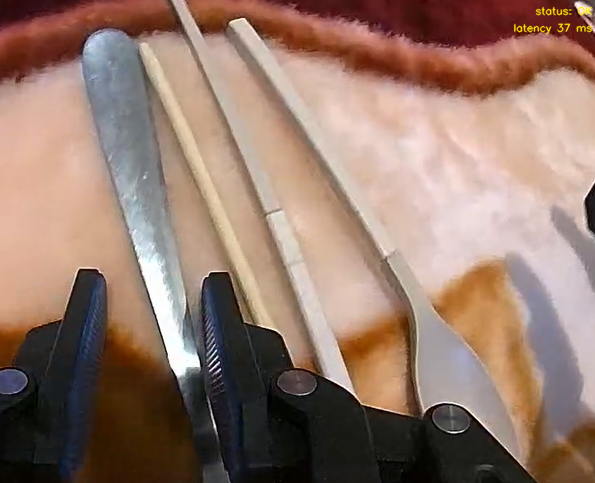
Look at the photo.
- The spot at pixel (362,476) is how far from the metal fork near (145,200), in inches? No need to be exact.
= 4
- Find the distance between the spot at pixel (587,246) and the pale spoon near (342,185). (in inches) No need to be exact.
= 5
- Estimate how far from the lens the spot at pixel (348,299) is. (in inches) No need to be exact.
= 6
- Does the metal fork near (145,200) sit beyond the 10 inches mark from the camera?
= no
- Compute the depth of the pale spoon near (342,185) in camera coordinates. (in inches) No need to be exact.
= 6
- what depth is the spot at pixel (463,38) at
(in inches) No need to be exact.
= 8
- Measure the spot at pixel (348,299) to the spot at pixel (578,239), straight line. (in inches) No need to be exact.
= 5
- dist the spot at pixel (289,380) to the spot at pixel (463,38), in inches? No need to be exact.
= 7
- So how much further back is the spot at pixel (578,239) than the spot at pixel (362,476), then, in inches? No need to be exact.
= 5
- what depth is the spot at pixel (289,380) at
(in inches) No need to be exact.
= 3
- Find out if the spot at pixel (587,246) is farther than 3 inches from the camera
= yes
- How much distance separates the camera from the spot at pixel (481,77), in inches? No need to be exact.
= 8
